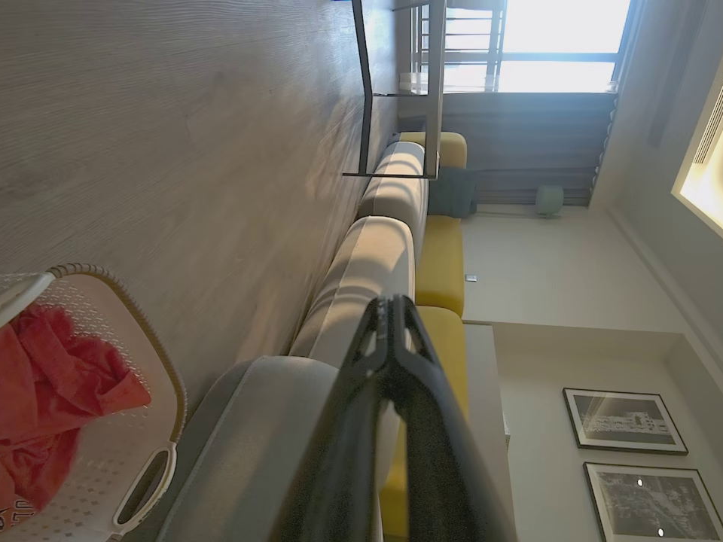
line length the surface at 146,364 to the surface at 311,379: 32 centimetres
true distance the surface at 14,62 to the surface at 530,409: 292 centimetres
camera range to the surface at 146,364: 50 centimetres
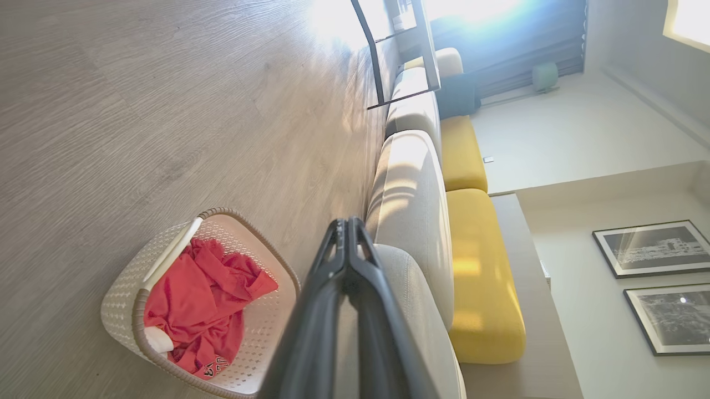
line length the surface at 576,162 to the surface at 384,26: 238 centimetres
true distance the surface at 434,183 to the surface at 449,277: 51 centimetres
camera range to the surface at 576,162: 259 centimetres
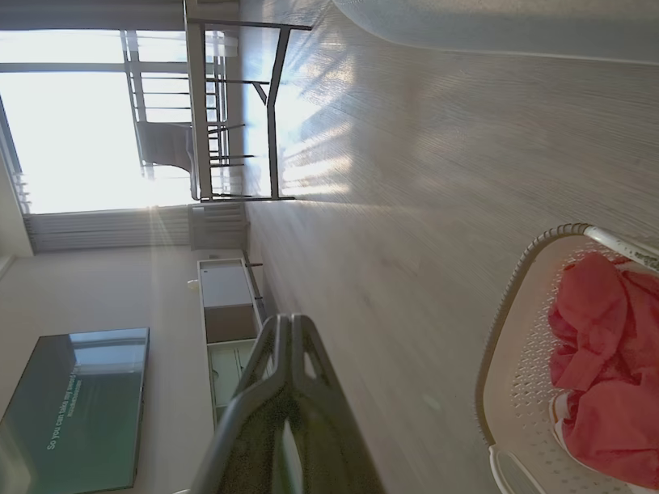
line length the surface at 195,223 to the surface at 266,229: 135 centimetres
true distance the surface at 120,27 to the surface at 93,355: 290 centimetres
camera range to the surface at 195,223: 384 centimetres
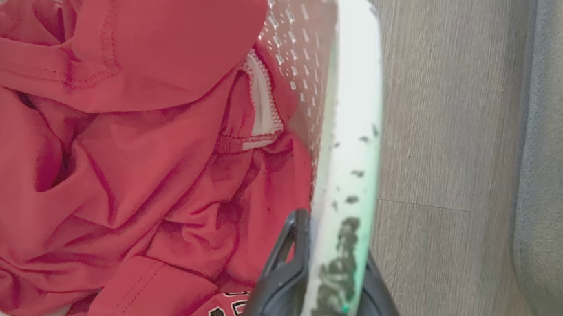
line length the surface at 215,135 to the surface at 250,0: 7 centimetres
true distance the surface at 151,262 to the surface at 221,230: 4 centimetres
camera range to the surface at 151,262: 18 centimetres
